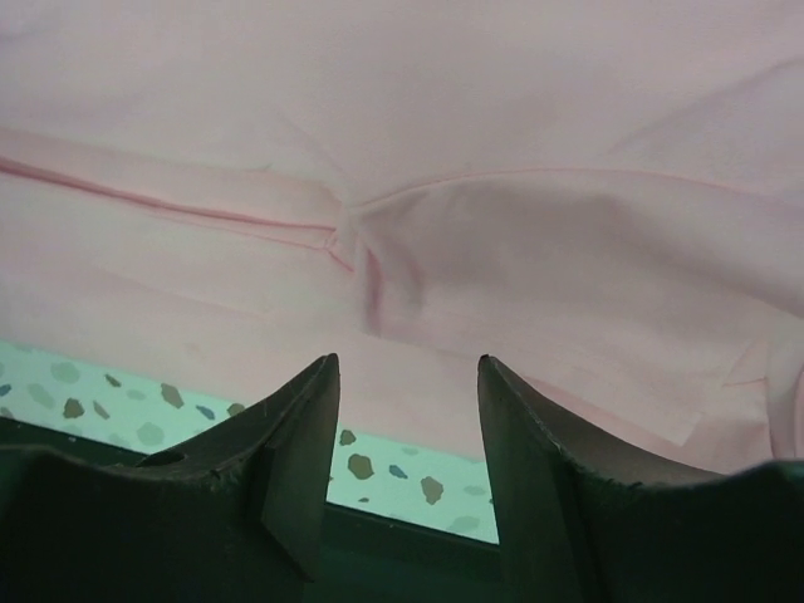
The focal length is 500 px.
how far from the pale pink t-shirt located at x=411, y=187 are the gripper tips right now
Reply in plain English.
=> Around 3.0 in, I'd say.
